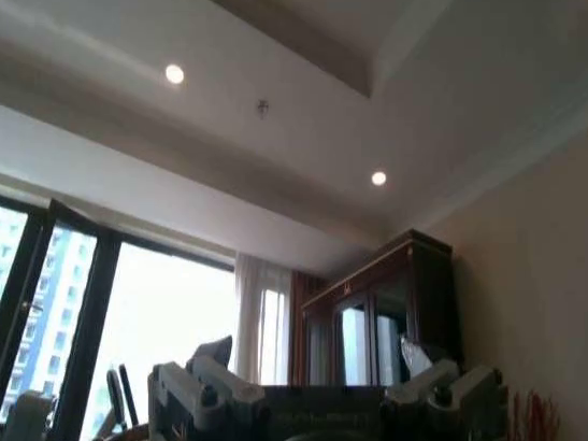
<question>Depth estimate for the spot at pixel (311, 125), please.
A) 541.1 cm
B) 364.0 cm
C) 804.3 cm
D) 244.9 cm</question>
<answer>D) 244.9 cm</answer>
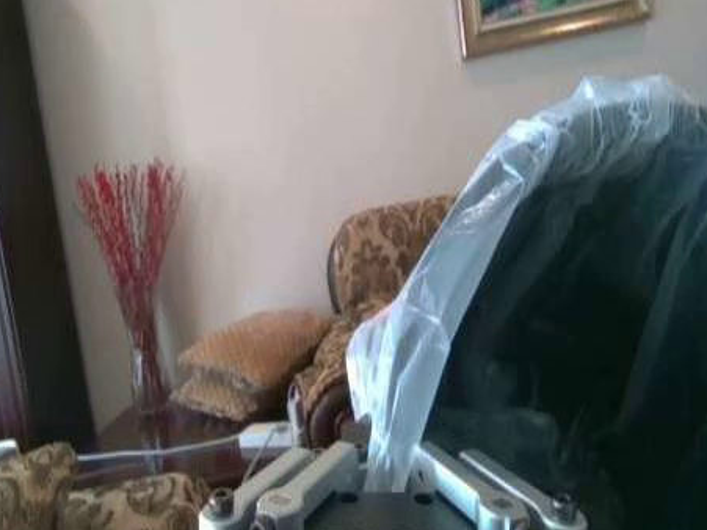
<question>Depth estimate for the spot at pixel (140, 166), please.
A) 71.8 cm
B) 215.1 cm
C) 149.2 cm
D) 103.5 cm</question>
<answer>B) 215.1 cm</answer>
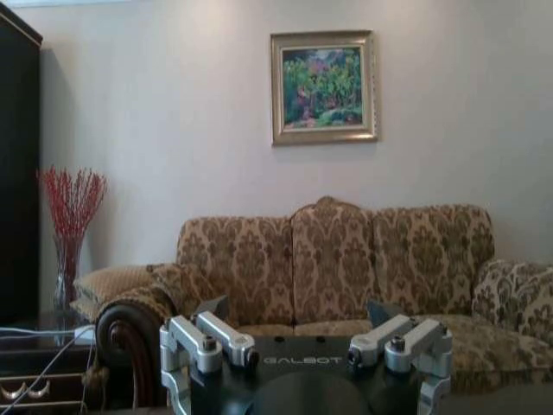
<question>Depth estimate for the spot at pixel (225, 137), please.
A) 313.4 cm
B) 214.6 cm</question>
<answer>B) 214.6 cm</answer>
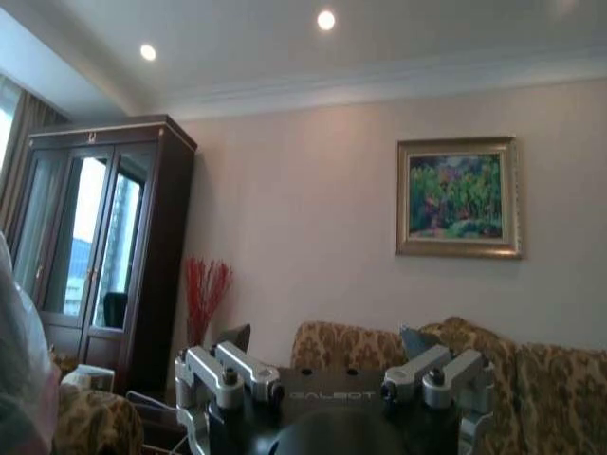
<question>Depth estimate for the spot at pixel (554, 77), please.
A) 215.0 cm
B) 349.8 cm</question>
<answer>A) 215.0 cm</answer>
